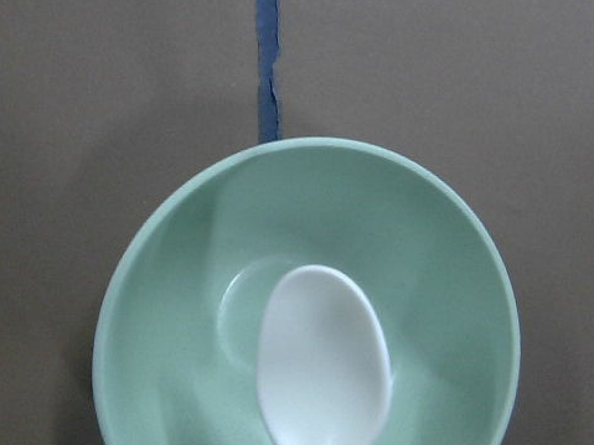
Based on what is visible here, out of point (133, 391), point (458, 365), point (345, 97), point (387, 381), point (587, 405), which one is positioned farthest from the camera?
point (587, 405)

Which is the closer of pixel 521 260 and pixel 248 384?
pixel 248 384

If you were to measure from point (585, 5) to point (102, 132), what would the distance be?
22.0 cm

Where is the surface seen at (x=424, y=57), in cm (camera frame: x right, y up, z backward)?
(5.5, 7.1, -24.7)

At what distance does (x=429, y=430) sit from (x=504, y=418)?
31 millimetres

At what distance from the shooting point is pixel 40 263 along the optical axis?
21.7 cm

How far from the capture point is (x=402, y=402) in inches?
9.03

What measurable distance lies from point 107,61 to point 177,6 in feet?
0.12

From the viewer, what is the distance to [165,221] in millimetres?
174

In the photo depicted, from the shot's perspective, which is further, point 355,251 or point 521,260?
point 521,260

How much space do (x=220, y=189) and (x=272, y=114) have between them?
0.191 ft

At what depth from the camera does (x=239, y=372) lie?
0.740 feet

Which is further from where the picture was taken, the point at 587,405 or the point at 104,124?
the point at 587,405

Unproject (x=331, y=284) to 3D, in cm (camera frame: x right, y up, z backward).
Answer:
(0.9, -1.6, -15.2)

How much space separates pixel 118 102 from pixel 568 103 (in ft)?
0.64

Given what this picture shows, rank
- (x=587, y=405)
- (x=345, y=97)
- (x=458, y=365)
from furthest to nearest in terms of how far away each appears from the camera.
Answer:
(x=587, y=405) > (x=345, y=97) > (x=458, y=365)

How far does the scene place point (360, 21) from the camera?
0.788ft

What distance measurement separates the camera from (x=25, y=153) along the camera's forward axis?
0.21 meters

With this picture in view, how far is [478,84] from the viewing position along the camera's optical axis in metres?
0.25

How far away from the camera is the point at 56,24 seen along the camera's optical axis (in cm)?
21.5

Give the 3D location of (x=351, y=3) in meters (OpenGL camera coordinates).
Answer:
(0.023, 0.092, -0.239)

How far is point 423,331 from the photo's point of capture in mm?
227

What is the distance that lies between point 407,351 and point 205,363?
79 mm
